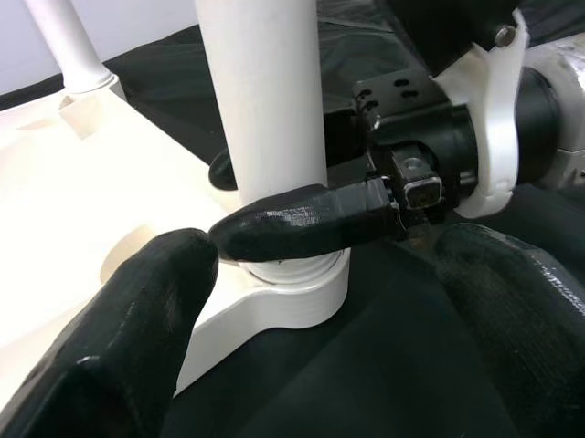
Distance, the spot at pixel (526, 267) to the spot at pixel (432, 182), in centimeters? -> roughly 4.7 cm
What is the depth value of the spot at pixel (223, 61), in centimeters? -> Its depth is about 10.8 cm.
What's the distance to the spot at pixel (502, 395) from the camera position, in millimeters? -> Depth: 71 mm.
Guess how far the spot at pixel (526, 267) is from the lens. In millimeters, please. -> It's roughly 68 mm from the lens.
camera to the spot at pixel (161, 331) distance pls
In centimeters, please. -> It's about 6.8 cm away.
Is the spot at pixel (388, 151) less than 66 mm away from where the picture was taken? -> no
